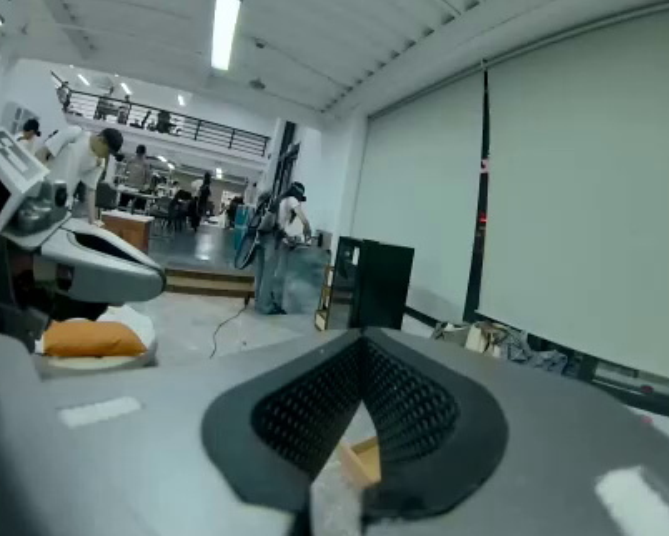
| distant one of the spot at pixel (485, 290), the spot at pixel (233, 322) | The spot at pixel (233, 322) |
| viewer distance to the spot at pixel (400, 120) | 7.1 feet |
| the spot at pixel (140, 232) depth estimate | 8.6 feet |
| depth to the spot at pixel (225, 35) | 4.6 feet |
